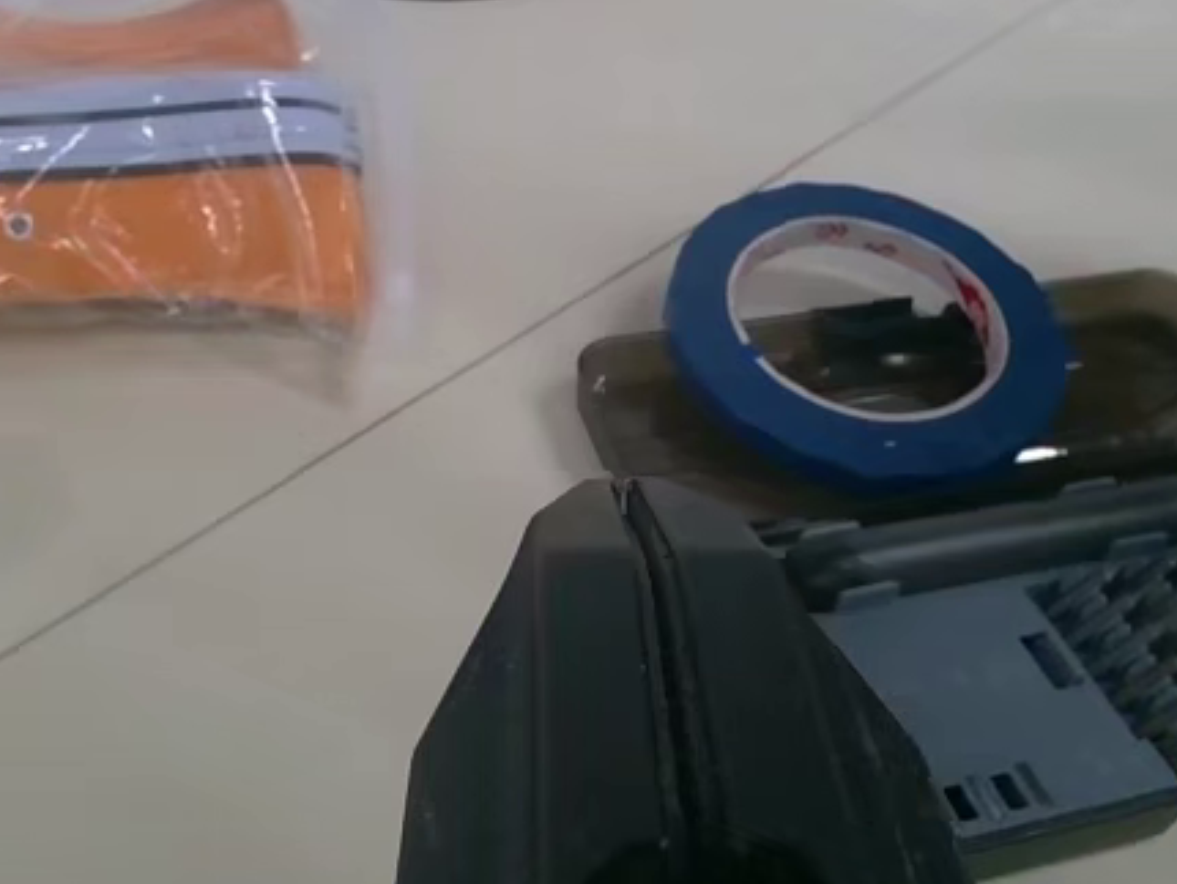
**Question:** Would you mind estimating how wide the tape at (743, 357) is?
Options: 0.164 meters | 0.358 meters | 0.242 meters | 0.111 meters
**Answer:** 0.111 meters

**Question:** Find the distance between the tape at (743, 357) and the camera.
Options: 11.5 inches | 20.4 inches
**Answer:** 11.5 inches

